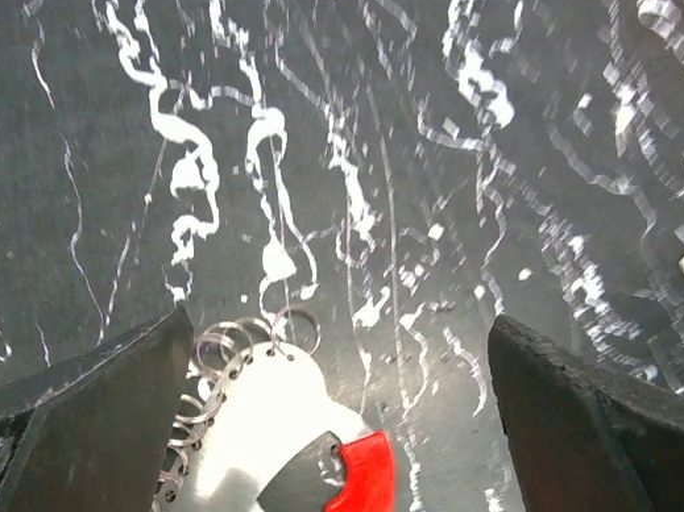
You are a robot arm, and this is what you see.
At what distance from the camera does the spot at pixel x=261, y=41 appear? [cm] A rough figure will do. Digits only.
29
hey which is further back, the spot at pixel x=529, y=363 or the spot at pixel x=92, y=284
spot at pixel x=92, y=284
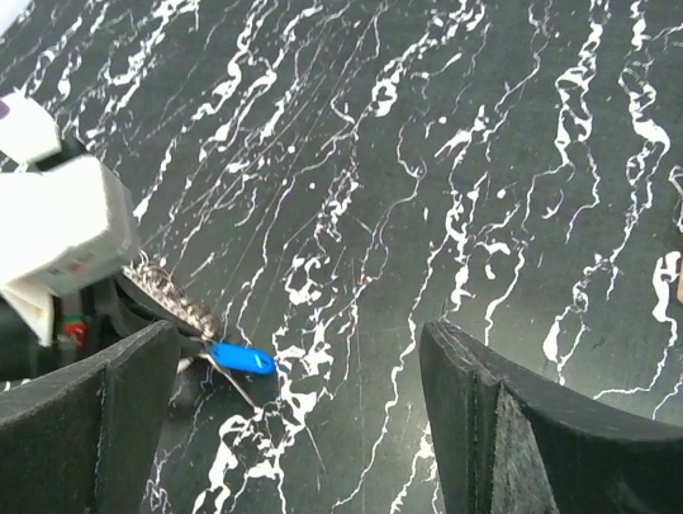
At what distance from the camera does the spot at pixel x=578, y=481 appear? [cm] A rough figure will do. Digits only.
7
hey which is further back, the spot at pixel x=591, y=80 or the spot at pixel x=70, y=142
spot at pixel x=591, y=80
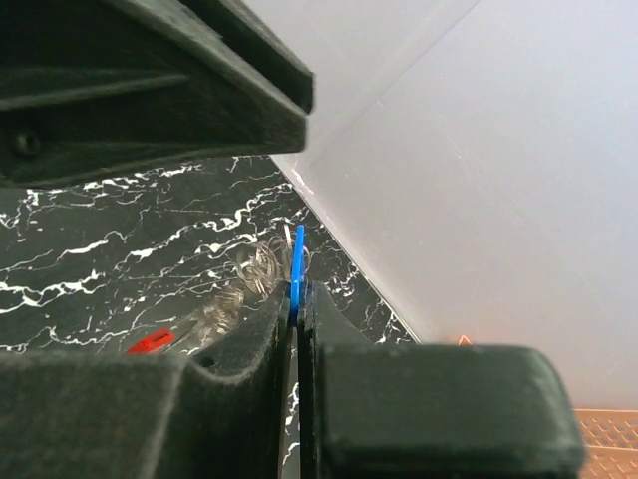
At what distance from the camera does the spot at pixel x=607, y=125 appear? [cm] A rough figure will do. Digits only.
54
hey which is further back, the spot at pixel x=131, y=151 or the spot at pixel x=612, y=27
spot at pixel x=612, y=27
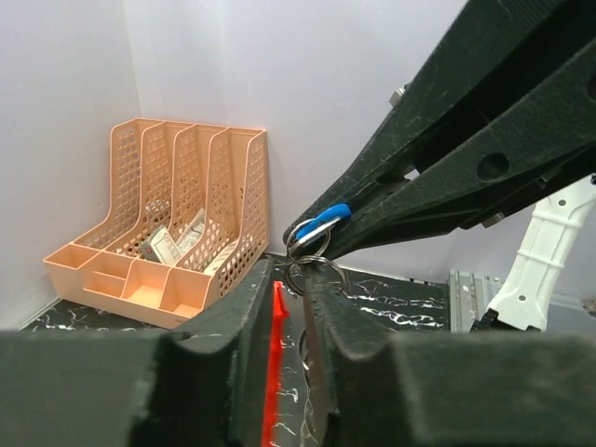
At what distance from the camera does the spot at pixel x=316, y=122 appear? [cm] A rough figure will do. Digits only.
71
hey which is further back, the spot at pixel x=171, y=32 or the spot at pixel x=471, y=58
spot at pixel x=171, y=32
